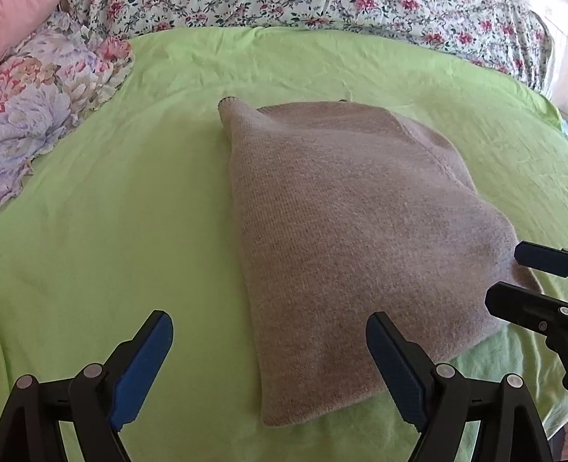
farthest of point <459, 223> and point <366, 100> - Point <366, 100>.
point <356, 392>–point <459, 223> distance - 13.6 centimeters.
estimated depth of point <146, 219> - 22.4 centimeters.
point <348, 435> depth - 12.7 centimeters.
depth reading for point <56, 321> - 15.2 centimeters.
point <129, 160> distance from viewpoint - 27.9 centimeters.
depth at point <356, 392> - 11.9 centimeters.
